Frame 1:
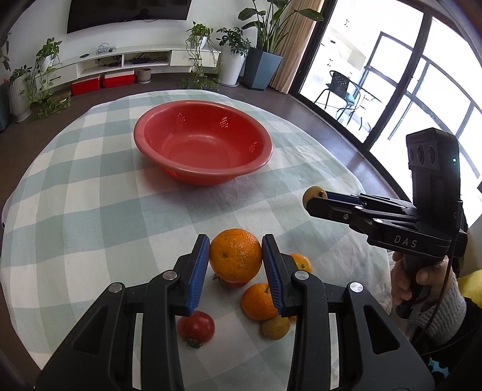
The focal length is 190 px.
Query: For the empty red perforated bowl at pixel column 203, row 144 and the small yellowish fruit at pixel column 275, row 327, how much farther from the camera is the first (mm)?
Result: Just about 175 mm.
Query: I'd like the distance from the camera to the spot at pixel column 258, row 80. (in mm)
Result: It's 1995 mm away.
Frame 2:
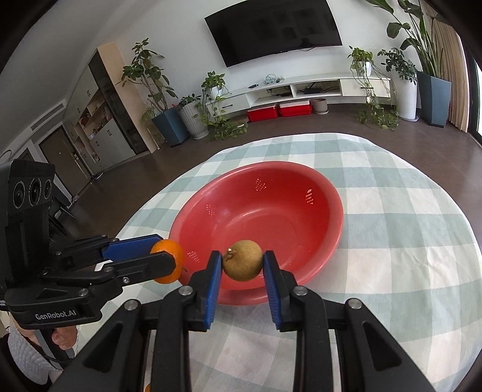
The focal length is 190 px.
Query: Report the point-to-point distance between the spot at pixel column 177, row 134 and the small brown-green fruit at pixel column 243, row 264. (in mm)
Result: approx 2579 mm
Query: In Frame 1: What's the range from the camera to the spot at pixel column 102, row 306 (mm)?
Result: The spot at pixel column 102, row 306 sits about 50 mm away.
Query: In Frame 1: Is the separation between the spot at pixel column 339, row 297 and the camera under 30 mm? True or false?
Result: False.
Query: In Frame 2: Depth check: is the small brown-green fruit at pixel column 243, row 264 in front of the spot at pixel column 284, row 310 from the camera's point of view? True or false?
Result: False.
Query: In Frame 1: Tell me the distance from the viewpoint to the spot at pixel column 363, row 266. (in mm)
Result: 222 mm.
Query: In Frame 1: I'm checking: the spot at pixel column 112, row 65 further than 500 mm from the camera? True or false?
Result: True.
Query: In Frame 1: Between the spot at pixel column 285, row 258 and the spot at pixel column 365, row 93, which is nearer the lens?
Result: The spot at pixel column 285, row 258 is nearer the lens.
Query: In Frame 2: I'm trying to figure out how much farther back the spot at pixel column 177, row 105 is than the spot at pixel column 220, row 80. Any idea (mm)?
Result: Approximately 283 mm.
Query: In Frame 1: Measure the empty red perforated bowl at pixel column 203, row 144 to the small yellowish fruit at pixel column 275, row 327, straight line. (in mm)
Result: Looks like 284 mm.
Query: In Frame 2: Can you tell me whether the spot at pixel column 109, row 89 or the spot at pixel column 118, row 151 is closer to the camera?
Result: Pretty sure it's the spot at pixel column 109, row 89.
